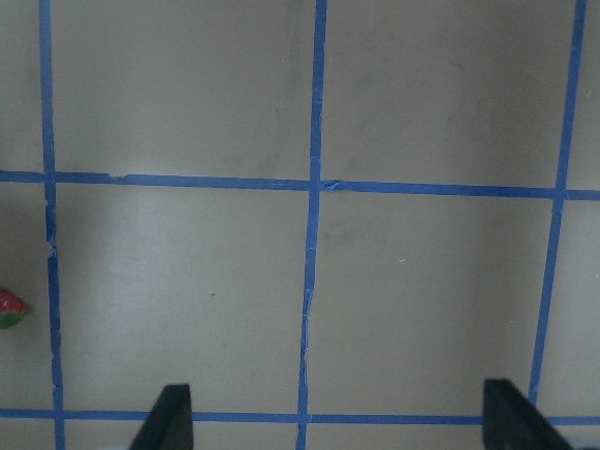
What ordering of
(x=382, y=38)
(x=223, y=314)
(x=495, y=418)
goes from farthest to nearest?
(x=223, y=314) > (x=382, y=38) > (x=495, y=418)

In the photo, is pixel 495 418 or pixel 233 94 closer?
pixel 495 418

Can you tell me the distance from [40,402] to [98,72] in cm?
32.5

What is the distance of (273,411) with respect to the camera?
488 millimetres

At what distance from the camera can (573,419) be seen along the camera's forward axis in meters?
0.504

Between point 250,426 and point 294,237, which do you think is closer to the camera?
point 294,237

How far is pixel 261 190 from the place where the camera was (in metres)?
0.450

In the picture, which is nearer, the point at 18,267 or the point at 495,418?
the point at 495,418

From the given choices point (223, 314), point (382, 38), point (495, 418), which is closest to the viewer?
point (495, 418)

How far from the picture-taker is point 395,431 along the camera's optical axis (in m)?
0.497

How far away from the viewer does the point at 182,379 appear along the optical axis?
477 millimetres

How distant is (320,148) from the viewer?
0.446 metres

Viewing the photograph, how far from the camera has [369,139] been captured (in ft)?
1.466

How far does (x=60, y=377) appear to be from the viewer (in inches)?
18.57

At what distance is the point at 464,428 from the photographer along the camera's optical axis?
0.500 meters

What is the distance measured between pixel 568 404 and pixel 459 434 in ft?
0.389

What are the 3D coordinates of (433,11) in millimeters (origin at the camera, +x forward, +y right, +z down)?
(430, 120, -192)

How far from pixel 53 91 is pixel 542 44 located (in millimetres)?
447

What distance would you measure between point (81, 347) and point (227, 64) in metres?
0.305

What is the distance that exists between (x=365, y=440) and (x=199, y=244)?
264 millimetres

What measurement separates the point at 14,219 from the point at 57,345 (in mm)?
128

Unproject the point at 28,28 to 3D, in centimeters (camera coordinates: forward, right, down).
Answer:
(41.8, -23.9, -17.3)

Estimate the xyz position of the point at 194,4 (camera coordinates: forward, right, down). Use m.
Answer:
(0.421, -0.093, -0.195)
